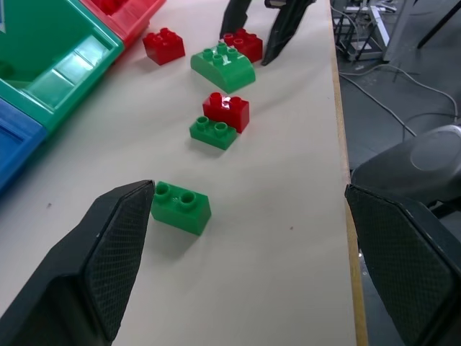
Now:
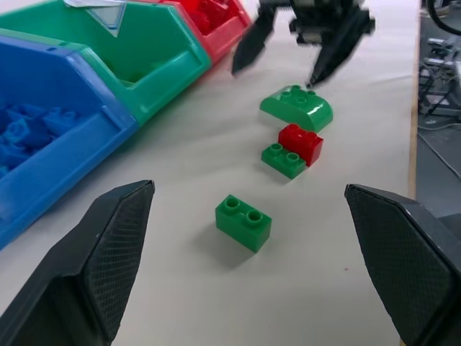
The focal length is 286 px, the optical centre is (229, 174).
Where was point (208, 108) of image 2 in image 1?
[126, 95]
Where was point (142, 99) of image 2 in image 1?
[45, 100]
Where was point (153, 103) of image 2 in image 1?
[60, 101]
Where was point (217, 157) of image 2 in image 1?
[145, 145]
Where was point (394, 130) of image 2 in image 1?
[317, 80]
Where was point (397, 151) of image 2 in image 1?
[322, 99]
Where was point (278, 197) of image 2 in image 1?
[214, 171]
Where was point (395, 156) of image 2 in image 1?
[321, 105]
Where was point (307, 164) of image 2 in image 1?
[238, 131]
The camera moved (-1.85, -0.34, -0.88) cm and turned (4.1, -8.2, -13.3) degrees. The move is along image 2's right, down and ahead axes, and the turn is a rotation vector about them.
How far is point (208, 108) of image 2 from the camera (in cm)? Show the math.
In image 1: (126, 95)
Lens distortion: small
With the camera's turn undone = (126, 95) rotated by (-4.1, 8.2, 13.3) degrees = (189, 103)
Disparity in x = 189 − 208 = -19 px
Pixels from centre = 189 − 229 = -40 px
Depth = (focal length × move right − pixels from centre × move ahead) ÷ disparity = (286 × (-1.85) − (-40) × (-0.88)) ÷ (-19) = (-529.1 − 35.2) ÷ (-19) = -564.3 ÷ (-19) = 29.7 cm
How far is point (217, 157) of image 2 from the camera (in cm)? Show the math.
In image 1: (145, 145)
Lens distortion: small
With the camera's turn undone = (145, 145) rotated by (-4.1, 8.2, 13.3) degrees = (194, 153)
Disparity in x = 194 − 217 = -23 px
Pixels from centre = 194 − 229 = -35 px
Depth = (focal length × move right − pixels from centre × move ahead) ÷ disparity = (286 × (-1.85) − (-35) × (-0.88)) ÷ (-23) = (-529.1 − 30.8) ÷ (-23) = -559.9 ÷ (-23) = 24.3 cm
